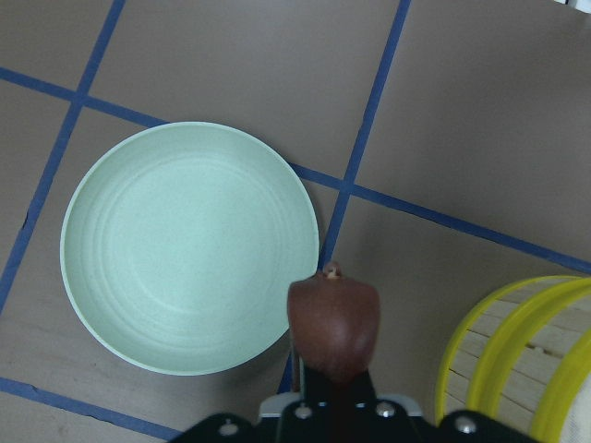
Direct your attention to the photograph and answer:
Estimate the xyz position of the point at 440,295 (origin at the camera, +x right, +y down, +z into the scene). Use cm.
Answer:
(12.3, 6.6, 37.5)

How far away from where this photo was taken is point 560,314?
288 mm

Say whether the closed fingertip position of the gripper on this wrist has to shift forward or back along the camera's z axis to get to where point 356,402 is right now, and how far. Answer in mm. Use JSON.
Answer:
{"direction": "back", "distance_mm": 38}

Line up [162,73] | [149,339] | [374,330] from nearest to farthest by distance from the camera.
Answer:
1. [374,330]
2. [149,339]
3. [162,73]

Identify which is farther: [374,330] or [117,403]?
[117,403]

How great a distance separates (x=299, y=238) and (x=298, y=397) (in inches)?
9.13

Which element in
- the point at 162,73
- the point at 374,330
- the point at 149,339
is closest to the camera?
the point at 374,330

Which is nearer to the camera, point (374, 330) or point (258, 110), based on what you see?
point (374, 330)

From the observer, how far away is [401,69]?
1.283ft

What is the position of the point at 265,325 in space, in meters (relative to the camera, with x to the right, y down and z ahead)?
(-0.028, 0.085, 0.348)

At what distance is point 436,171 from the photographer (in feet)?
1.263

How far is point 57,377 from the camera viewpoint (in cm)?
34.3

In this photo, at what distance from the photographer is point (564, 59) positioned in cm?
40.5

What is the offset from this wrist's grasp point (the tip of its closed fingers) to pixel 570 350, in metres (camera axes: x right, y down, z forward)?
(0.150, 0.019, 0.095)

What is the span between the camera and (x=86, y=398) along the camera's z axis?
1.125ft

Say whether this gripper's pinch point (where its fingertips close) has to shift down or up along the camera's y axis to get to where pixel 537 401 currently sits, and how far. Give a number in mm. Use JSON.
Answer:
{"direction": "down", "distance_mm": 49}

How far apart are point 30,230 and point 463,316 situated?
374 mm

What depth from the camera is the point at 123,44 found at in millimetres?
372

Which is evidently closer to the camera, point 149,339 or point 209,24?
point 149,339

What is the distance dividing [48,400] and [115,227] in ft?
0.483

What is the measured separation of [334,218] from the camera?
1.225 ft

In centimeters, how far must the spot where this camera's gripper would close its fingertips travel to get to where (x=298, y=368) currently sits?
1.7

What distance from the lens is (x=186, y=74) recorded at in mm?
375

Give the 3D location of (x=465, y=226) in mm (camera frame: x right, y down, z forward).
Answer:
(149, 5, 382)

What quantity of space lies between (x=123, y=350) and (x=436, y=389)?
0.260 meters

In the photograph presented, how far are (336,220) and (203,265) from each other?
0.393ft

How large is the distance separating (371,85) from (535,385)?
10.60 inches
